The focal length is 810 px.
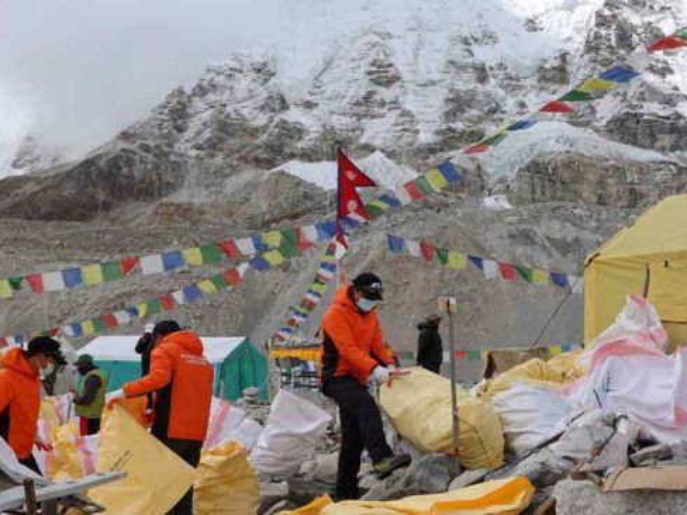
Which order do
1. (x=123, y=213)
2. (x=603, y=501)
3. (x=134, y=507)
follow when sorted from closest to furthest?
(x=603, y=501), (x=134, y=507), (x=123, y=213)

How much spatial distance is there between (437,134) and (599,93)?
189 ft

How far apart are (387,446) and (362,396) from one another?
363 mm

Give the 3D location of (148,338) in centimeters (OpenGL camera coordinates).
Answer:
(-174, -72, -718)

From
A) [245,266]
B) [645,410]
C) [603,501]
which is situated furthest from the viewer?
[245,266]

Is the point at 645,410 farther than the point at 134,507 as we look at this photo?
Yes

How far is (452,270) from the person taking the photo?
28.0 metres

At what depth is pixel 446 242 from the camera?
31340 millimetres

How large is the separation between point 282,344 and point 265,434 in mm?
10466

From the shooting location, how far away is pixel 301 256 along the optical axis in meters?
32.7

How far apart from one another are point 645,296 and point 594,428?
3.75 metres

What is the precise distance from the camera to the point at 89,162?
57.4 meters

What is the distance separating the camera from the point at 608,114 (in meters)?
64.5

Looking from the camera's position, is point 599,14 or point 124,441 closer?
point 124,441

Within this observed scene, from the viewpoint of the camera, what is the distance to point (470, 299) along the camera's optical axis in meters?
26.4

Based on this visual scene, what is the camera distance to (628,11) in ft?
261

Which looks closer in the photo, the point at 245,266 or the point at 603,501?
the point at 603,501

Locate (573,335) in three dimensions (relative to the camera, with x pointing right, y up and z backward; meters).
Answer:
(6.49, -2.21, -23.22)

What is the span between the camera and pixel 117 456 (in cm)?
462

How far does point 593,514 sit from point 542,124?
59570 mm

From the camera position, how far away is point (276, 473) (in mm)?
6647

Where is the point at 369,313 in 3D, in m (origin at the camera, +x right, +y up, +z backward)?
(0.18, -0.39, -5.69)

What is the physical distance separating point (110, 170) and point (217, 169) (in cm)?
752
